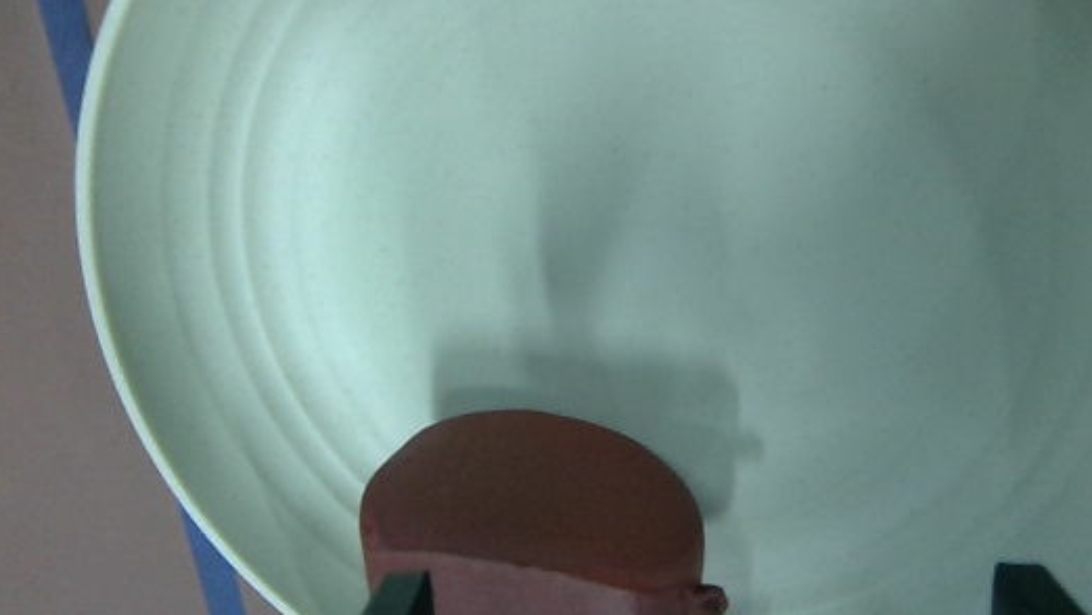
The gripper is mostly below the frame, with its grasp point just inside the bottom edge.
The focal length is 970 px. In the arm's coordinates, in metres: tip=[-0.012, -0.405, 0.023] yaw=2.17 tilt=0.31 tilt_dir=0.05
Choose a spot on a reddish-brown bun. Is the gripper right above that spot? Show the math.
Reddish-brown bun: at (532, 542)
Where the gripper would land: (708, 583)
Offset right in the picture ≈ -0.028 m
Offset up in the picture ≈ 0.010 m
Picture right, in the arm's axes = (cos(yaw), sin(yaw)) = (cos(2.17), sin(2.17)) = (-0.564, 0.826)
Picture up, in the arm's axes = (-sin(yaw), cos(yaw)) = (-0.826, -0.564)
Move = offset right × picture right + offset up × picture up = -0.028 × (-0.564, 0.826) + 0.010 × (-0.826, -0.564) = (0.008, -0.029) m
Target = tip + move = (-0.012, -0.405) + (0.008, -0.029) = (-0.004, -0.434) m
Length of the move = √(0.008² + (-0.029)²) = 0.030 m
Lined up (within 0.02 m)? 0.030 ≥ 0.02, so no
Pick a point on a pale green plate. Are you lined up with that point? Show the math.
Pale green plate: at (795, 61)
Where the gripper would land: (708, 583)
Offset right in the picture ≈ 0.010 m
Offset up in the picture ≈ 0.083 m
Picture right, in the arm's axes = (cos(yaw), sin(yaw)) = (cos(2.17), sin(2.17)) = (-0.564, 0.826)
Picture up, in the arm's axes = (-sin(yaw), cos(yaw)) = (-0.826, -0.564)
Move = offset right × picture right + offset up × picture up = 0.010 × (-0.564, 0.826) + 0.083 × (-0.826, -0.564) = (-0.074, -0.039) m
Target = tip + move = (-0.012, -0.405) + (-0.074, -0.039) = (-0.086, -0.444) m
Length of the move = √((-0.074)² + (-0.039)²) = 0.084 m
Lined up (within 0.02 m)? 0.084 ≥ 0.02, so no
